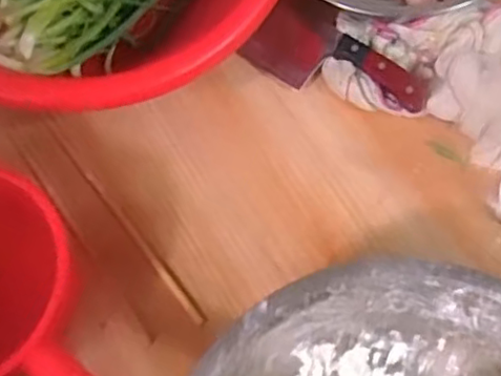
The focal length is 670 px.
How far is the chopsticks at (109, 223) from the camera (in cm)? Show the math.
Opposite edges: (37, 142), (181, 329)
Real span ≈ 22.7 cm
Span in the image = √((181 − 37)² + (329 − 142)²) = 236 px
Depth = focal length × real span ÷ span in the image = 670 × 22.7 ÷ 236 = 64.4 cm
